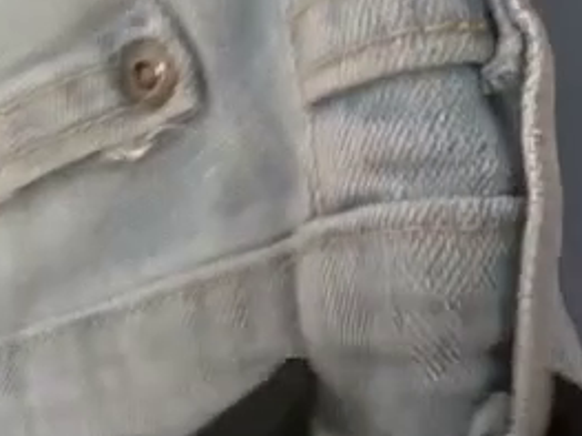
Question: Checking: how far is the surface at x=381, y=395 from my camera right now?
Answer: 97 millimetres

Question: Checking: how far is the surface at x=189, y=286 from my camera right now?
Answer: 124 millimetres

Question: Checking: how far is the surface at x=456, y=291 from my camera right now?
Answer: 92 millimetres

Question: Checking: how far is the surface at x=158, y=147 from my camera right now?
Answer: 123 millimetres

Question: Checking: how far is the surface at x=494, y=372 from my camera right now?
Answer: 92 millimetres

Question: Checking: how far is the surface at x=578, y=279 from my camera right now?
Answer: 124 millimetres

